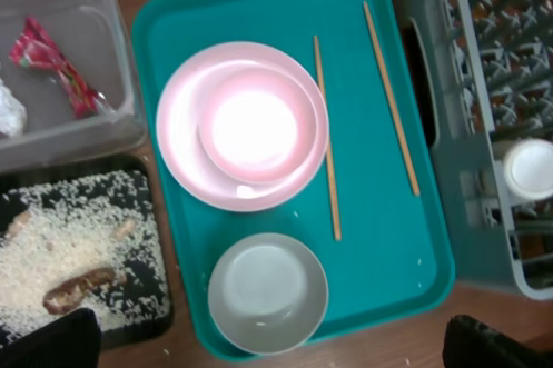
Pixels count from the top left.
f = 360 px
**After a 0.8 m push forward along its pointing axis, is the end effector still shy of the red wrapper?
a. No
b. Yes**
a

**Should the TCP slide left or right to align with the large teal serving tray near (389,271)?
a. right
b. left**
a

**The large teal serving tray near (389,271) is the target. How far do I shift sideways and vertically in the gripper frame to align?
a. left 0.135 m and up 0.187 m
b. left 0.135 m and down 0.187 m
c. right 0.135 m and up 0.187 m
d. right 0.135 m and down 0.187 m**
d

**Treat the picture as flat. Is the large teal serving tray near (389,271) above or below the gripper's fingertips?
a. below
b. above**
b

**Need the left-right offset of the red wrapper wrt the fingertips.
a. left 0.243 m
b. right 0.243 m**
a

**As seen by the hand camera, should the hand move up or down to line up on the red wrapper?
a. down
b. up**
b

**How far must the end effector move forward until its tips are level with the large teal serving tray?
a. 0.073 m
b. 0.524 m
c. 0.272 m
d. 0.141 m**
c

